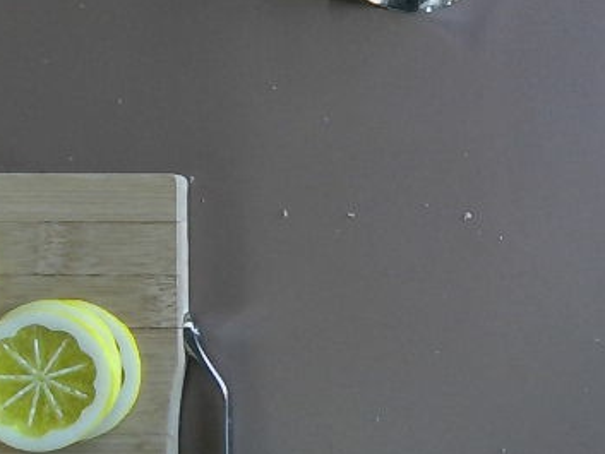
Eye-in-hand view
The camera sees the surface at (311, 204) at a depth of 34.7 centimeters.
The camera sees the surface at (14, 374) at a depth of 32.9 centimeters.
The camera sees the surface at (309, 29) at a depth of 34.6 centimeters.
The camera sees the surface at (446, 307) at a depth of 34.4 centimeters.
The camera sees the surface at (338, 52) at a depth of 34.5 centimeters.
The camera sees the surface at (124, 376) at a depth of 33.3 centimeters.
